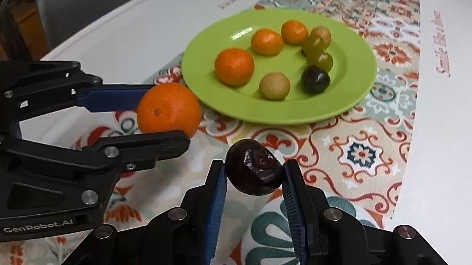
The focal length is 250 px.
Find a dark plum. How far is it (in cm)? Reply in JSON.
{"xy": [315, 80], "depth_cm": 22.9}
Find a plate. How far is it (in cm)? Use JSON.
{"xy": [357, 80], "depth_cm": 23.8}
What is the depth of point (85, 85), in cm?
13.0
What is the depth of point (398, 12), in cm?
40.2
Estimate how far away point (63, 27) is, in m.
0.639
